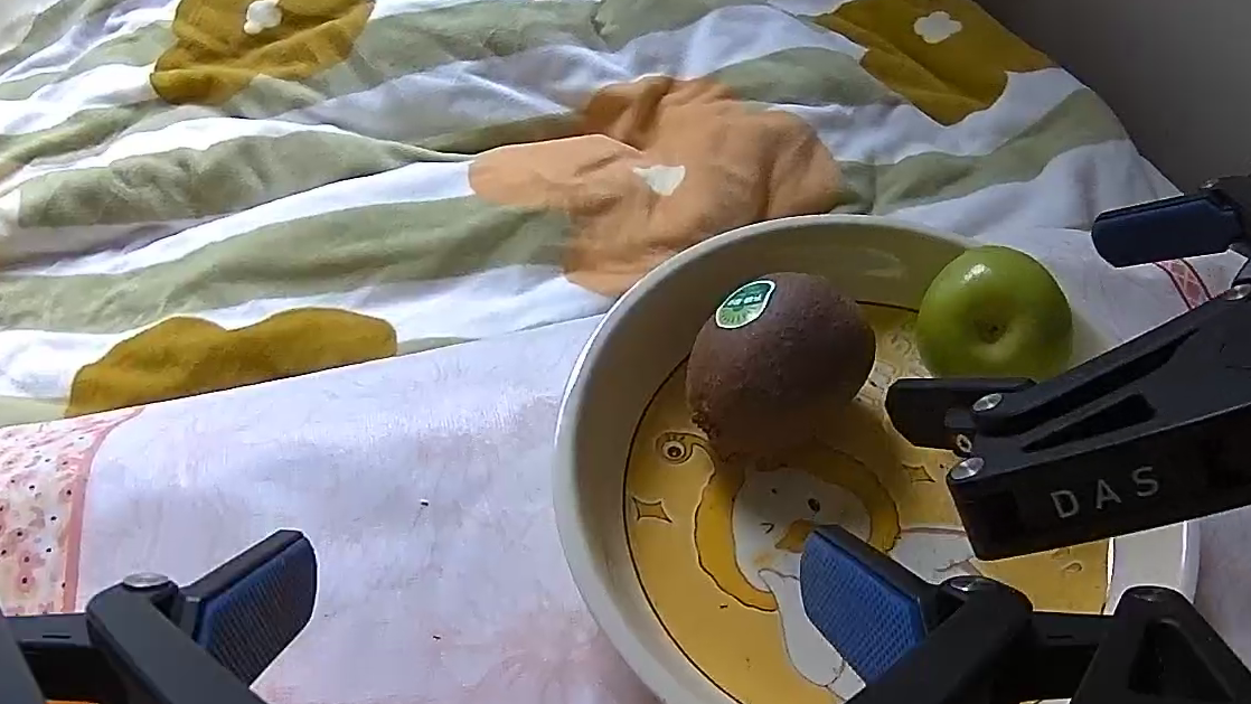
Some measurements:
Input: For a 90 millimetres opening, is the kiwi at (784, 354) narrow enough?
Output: Yes
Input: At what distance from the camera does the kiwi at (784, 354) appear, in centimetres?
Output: 23.8 centimetres
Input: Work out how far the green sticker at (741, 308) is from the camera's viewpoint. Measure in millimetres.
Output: 248 millimetres
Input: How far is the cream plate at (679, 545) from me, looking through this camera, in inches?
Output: 9.4 inches
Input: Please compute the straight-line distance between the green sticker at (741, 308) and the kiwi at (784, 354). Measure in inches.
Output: 0.8 inches
